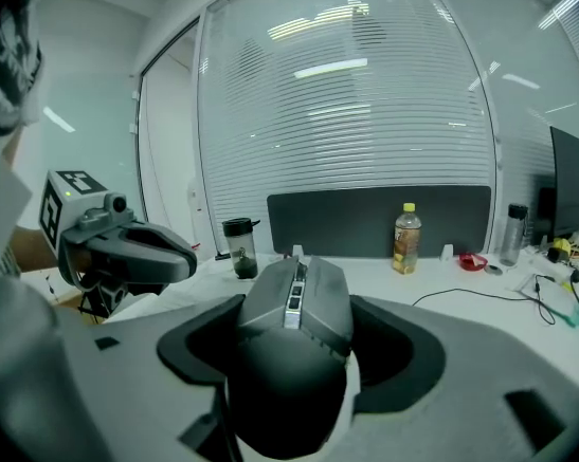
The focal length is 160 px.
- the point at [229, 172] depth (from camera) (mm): 672
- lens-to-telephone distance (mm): not in this picture
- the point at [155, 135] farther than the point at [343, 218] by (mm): 805
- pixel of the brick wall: not visible
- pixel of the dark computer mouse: [294, 316]
